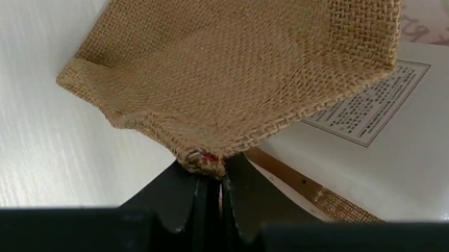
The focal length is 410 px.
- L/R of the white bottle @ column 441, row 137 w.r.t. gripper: right
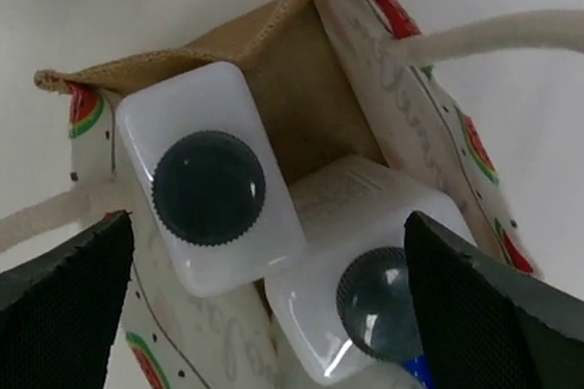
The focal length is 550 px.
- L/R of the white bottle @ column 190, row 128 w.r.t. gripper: left
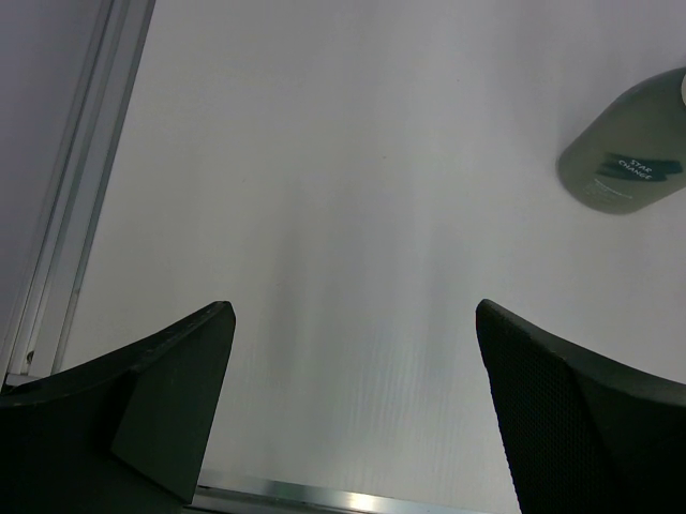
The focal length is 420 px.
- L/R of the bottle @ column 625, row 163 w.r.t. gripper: right
